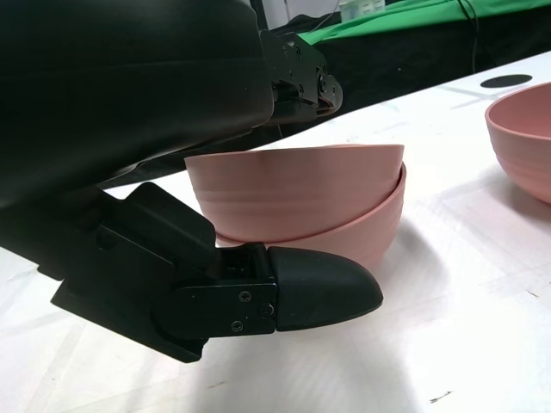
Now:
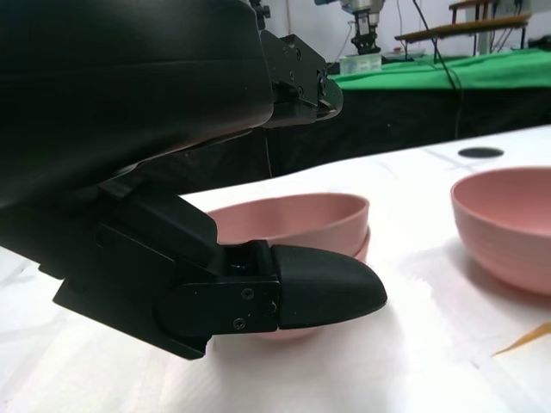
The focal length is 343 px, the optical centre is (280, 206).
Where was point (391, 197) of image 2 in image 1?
[413, 139]
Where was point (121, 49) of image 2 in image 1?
on the gripper
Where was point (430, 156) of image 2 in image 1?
[448, 92]
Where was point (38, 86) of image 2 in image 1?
on the gripper
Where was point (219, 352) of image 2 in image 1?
hidden
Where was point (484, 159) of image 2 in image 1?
[511, 87]
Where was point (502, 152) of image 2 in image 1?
[530, 77]
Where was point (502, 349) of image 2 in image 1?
out of view
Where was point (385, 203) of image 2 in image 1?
[408, 145]
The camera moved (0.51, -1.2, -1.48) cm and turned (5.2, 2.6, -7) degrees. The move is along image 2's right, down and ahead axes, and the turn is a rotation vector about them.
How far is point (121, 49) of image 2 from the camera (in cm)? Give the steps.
Same point in image 1: it moves with the camera, so can't triangulate
Depth ≈ 6.0 cm
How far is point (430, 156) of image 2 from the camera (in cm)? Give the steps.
Same point in image 1: (448, 92)
Lens distortion: small
With the camera's turn undone = (448, 92) rotated by (-5.2, -2.6, 7) degrees = (436, 147)
Disparity in y = 147 − 156 = -9 px, too small to triangulate
Depth ≈ 52.7 cm
